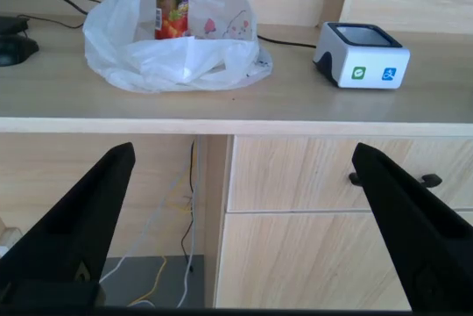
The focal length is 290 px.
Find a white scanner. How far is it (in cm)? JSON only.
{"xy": [357, 57], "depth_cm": 38.1}
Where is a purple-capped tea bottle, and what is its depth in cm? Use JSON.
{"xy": [172, 17], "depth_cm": 45.8}
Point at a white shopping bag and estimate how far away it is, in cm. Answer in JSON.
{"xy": [172, 61], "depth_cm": 27.7}
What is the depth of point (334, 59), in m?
0.409
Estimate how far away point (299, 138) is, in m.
0.337
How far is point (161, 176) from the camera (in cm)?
93.6
